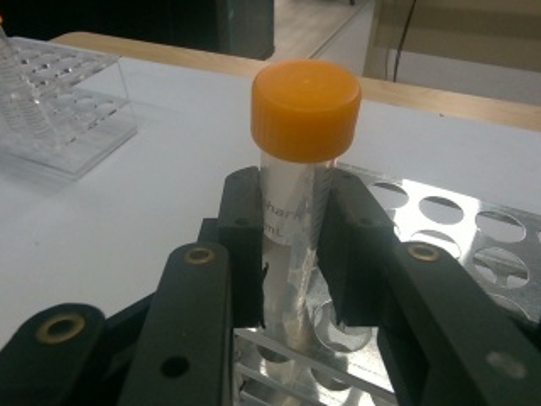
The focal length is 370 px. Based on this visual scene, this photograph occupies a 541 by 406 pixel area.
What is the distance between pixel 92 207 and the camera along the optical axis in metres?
0.27

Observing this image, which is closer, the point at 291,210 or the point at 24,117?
the point at 291,210

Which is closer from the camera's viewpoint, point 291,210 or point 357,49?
point 291,210

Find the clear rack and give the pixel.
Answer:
[76, 158]

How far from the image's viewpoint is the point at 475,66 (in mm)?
1337

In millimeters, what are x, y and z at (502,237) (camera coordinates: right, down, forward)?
(95, 14, 152)

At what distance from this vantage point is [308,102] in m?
0.06

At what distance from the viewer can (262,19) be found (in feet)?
6.05

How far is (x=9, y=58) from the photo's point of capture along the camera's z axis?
9.75 inches

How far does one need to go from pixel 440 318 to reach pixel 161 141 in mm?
312

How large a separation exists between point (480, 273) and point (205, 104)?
31.5cm

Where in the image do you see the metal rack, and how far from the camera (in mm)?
(496, 246), 145 mm

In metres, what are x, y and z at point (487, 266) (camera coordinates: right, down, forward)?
(0.081, 0.024, 0.138)

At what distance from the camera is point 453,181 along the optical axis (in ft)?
0.95

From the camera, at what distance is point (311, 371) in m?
0.13

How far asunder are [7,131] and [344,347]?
319mm

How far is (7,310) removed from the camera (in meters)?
0.20

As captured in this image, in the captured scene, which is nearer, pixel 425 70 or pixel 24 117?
pixel 24 117
